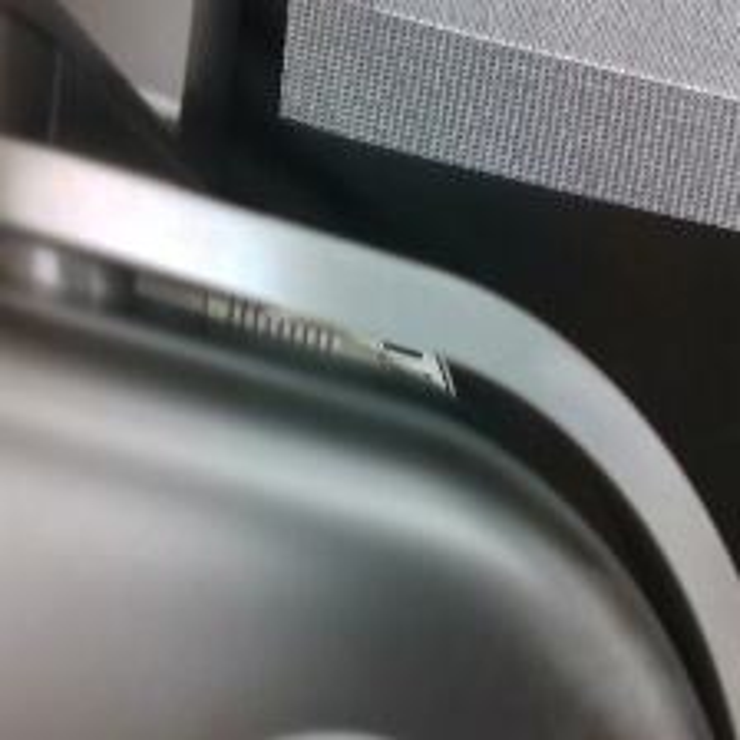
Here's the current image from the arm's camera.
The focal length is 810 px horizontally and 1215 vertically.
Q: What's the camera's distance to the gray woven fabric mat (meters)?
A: Around 0.402 meters.
